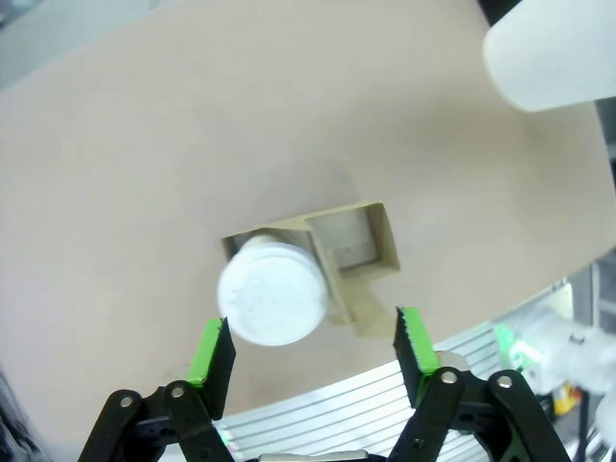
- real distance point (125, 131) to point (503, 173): 56.2cm
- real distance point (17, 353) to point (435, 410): 64.8cm
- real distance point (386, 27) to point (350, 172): 23.3cm
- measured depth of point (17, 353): 42.2cm
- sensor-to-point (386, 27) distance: 44.5cm
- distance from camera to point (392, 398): 64.7cm
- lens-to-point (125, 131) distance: 42.2cm
